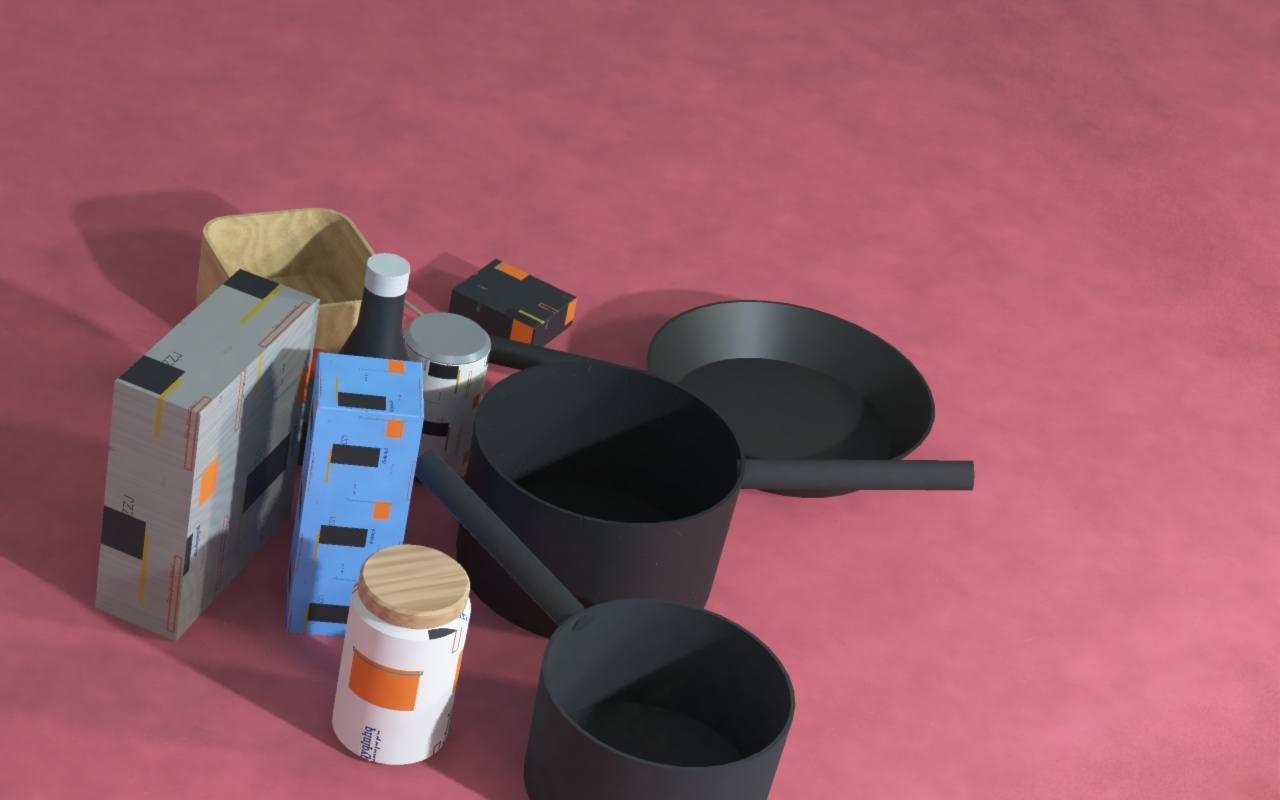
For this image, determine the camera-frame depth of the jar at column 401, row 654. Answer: approx. 1.73 m
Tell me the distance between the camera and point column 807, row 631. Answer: approx. 1.99 m
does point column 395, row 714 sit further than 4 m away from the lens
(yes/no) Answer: no
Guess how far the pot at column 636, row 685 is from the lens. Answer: approx. 1.87 m
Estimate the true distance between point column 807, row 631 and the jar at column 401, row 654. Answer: approx. 0.38 m
